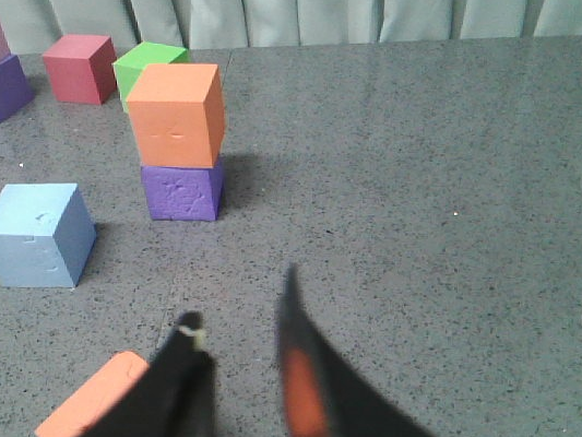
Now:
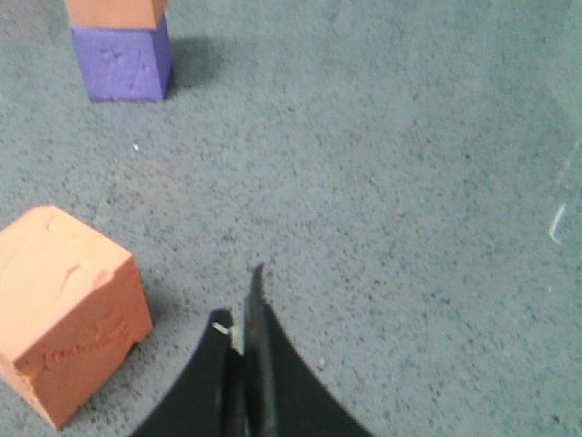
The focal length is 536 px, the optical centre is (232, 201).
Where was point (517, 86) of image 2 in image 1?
[538, 214]
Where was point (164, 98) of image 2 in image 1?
[216, 218]
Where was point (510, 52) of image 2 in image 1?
[532, 178]
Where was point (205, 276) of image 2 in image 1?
[255, 404]
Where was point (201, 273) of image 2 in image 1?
[252, 401]
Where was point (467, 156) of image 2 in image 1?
[492, 289]
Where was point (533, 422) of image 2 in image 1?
out of view
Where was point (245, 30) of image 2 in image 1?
[287, 147]
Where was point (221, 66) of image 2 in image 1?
[266, 185]
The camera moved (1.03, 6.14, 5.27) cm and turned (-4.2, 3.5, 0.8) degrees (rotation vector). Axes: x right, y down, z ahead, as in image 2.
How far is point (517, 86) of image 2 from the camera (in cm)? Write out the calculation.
Match in image 1: (538, 214)
Lens distortion: small
Without the rotation = (538, 214) rotated by (4.2, -3.5, -0.8) degrees = (496, 171)
Disparity in y = 171 - 86 = 85 px
Pixels from centre = 171 - 201 = -30 px
Depth = (focal length * move down - pixels from centre * move ahead) / disparity = (536 * 6.14 - (-30) * 5.27) / 85 = (3291.04 - (-158.1)) / 85 = 3449.14 / 85 = 40.6 cm
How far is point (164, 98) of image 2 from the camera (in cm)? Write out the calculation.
Match in image 1: (216, 218)
Lens distortion: small
Without the rotation = (216, 218) rotated by (4.2, -3.5, -0.8) degrees = (183, 179)
Disparity in y = 179 - 98 = 81 px
Pixels from centre = 179 - 201 = -22 px
Depth = (focal length * move down - pixels from centre * move ahead) / disparity = (536 * 6.14 - (-22) * 5.27) / 81 = (3291.04 - (-115.94)) / 81 = 3406.98 / 81 = 42.1 cm
